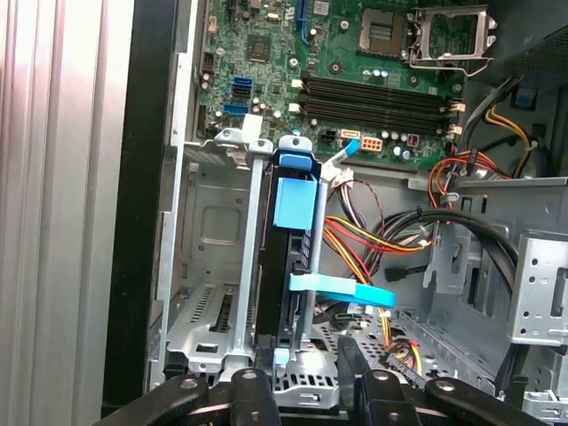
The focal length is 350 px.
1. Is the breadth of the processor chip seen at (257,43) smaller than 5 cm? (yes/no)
Yes
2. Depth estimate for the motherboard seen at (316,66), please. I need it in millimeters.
Roughly 318 mm
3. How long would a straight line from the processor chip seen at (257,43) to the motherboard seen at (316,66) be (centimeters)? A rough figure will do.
Roughly 6 cm
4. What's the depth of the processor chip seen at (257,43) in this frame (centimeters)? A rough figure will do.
Roughly 31 cm
